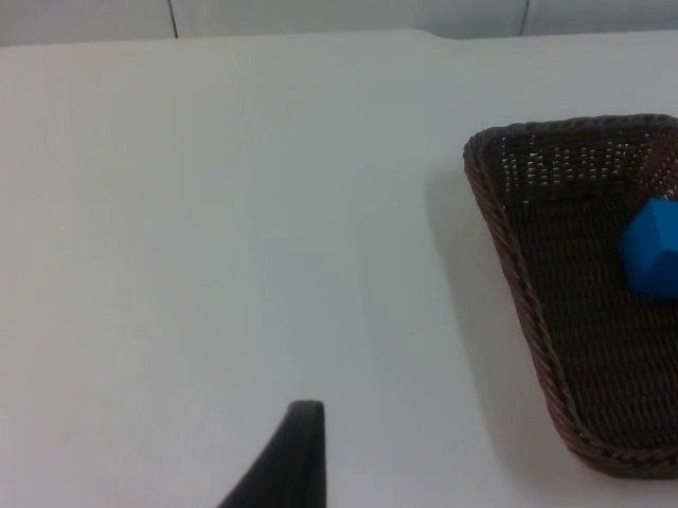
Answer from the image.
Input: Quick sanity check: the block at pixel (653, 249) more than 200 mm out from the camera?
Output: yes
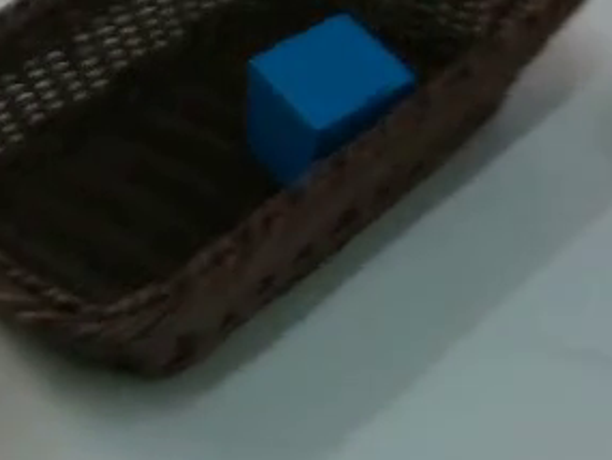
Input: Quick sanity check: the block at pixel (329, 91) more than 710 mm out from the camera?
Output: no
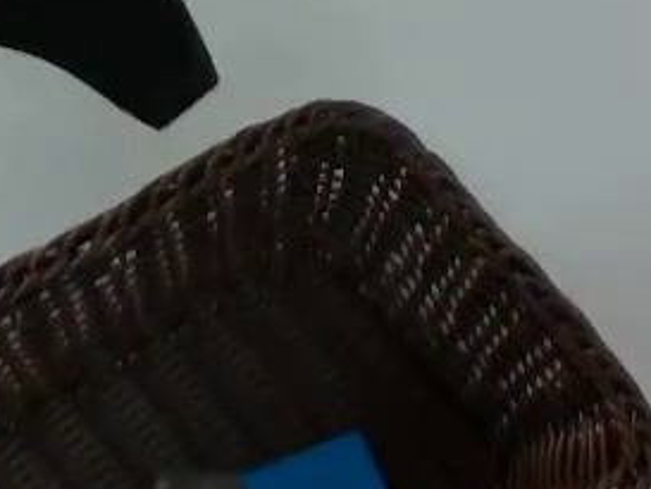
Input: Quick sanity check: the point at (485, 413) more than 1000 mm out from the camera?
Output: no
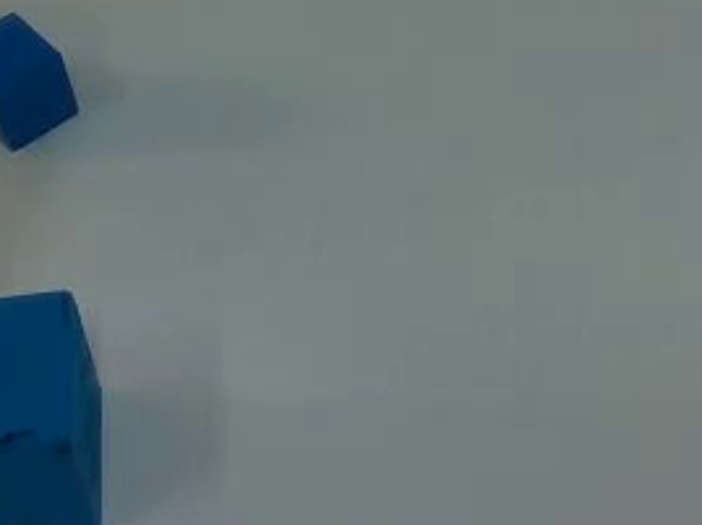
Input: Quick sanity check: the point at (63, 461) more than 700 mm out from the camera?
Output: no
